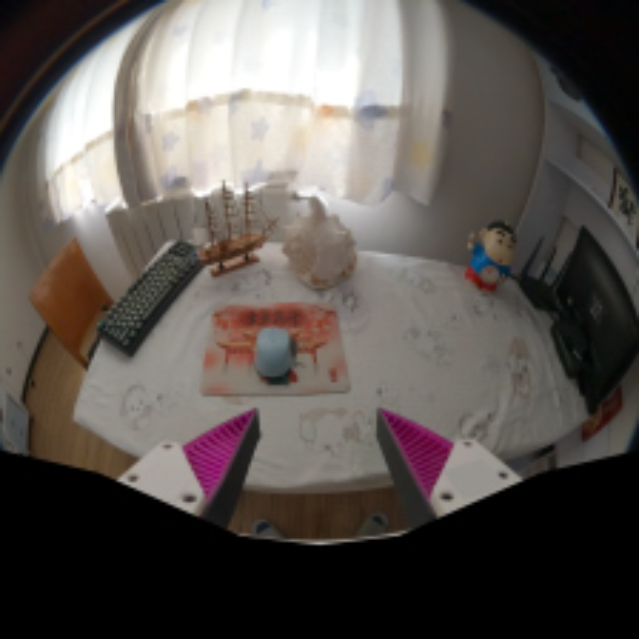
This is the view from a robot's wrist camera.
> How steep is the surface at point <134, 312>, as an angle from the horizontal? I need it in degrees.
5
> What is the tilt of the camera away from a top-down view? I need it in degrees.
41
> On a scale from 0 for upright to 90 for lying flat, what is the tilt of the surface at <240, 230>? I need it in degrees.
10
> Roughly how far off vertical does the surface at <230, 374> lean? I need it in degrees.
89
